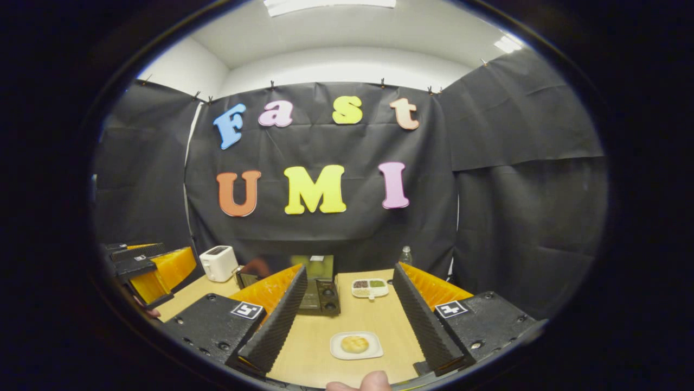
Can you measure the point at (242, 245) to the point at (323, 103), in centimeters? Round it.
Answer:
115 centimetres
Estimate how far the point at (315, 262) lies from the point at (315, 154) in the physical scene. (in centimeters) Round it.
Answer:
69 centimetres
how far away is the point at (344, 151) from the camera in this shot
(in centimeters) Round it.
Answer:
101 centimetres
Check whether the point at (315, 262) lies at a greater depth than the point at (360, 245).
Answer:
no
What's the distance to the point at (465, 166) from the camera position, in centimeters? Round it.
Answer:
90 centimetres
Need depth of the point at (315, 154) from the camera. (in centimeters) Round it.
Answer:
99 centimetres
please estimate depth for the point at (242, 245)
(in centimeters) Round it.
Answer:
88 centimetres
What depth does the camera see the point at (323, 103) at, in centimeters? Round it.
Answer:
100 centimetres
